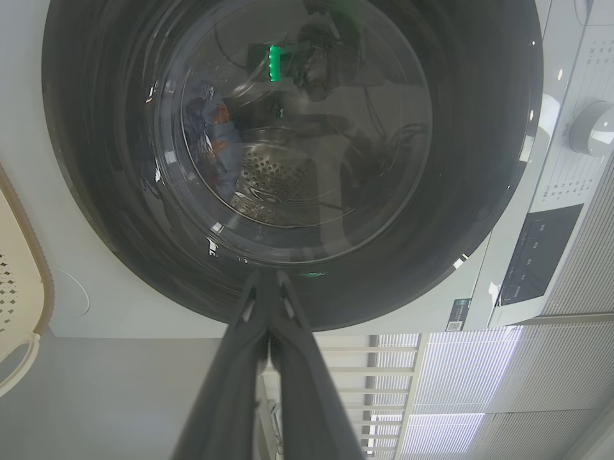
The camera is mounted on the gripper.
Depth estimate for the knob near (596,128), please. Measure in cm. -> 34.8 cm.
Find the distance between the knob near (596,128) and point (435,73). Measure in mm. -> 192 mm.
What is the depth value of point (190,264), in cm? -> 38.8 cm.
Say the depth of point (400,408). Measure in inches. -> 81.3 in.
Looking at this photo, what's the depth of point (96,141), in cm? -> 30.4 cm.
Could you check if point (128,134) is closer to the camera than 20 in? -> Yes.
